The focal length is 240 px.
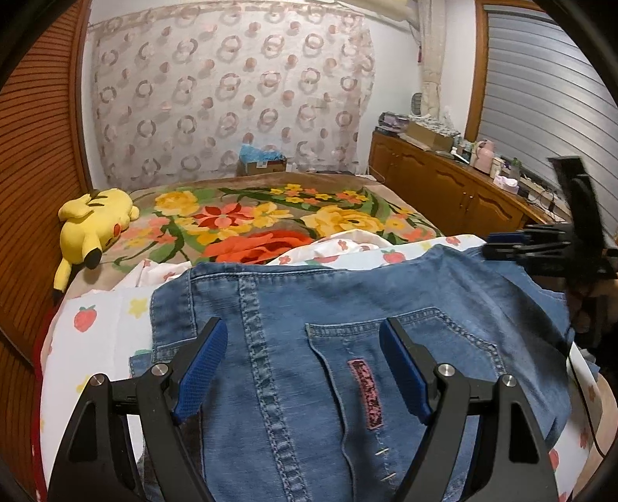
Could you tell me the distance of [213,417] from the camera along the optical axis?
96 millimetres

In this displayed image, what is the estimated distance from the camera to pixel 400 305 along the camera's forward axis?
0.642ft

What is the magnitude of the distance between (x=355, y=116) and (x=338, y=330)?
208.0 cm

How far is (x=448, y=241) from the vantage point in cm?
36.4

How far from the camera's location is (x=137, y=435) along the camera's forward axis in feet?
0.326

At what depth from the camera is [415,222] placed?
1.049 m

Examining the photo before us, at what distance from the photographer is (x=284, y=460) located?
8.7cm

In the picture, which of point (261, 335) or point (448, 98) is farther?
point (448, 98)

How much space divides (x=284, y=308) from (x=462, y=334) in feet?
0.540

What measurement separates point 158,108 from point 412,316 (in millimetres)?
1960

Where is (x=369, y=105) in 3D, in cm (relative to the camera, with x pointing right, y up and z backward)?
(53.5, 129.5, -181.6)

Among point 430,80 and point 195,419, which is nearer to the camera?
point 195,419

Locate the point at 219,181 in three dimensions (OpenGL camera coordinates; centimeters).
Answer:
(-46.4, 36.7, -117.0)

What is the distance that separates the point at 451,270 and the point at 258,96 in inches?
72.44

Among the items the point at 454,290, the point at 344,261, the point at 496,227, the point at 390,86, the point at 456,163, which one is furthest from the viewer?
the point at 390,86

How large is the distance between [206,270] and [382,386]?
14.5 cm

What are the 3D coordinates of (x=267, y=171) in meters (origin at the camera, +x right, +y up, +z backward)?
(-0.294, 0.567, -1.646)

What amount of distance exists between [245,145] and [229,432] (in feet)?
6.304

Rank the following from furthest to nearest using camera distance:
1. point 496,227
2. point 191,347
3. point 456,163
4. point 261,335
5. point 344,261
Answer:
point 456,163
point 496,227
point 344,261
point 261,335
point 191,347

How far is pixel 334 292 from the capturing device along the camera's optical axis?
18.5cm

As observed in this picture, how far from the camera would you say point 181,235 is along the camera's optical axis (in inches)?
29.31

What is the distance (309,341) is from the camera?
0.147 meters
